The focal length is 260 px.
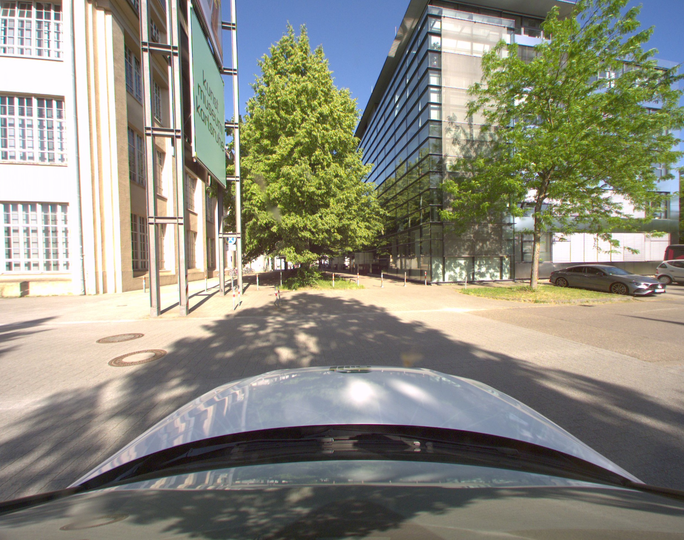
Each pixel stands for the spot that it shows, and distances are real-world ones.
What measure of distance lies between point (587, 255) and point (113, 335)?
2731cm

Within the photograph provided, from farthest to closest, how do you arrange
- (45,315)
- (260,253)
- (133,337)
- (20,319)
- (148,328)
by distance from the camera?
(260,253) > (45,315) > (20,319) > (148,328) > (133,337)

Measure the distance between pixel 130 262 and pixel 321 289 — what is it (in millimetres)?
11076

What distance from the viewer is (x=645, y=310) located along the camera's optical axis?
8826 mm

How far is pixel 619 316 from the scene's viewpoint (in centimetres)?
787

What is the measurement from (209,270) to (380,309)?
2604cm

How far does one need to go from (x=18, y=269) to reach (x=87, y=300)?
19.0ft

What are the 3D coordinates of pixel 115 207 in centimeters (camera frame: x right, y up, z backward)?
(-1239, 323, -1374)

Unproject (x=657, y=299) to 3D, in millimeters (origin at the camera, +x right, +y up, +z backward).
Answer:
(13719, -1351, -11298)

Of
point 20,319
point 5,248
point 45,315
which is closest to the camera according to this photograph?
point 20,319

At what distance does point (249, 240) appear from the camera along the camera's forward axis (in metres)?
15.5

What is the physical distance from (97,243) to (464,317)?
689 inches

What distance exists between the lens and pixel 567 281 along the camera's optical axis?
14.8 meters

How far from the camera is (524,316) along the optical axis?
315 inches

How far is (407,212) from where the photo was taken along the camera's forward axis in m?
19.9

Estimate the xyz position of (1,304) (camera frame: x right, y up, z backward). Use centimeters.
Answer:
(-1436, -147, -1066)

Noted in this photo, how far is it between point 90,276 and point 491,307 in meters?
18.8

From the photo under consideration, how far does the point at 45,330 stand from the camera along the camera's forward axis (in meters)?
6.31

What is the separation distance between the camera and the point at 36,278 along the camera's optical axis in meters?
12.8

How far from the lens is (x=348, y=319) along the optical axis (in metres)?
7.69

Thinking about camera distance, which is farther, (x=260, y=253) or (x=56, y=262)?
(x=260, y=253)

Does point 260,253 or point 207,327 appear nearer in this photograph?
point 207,327
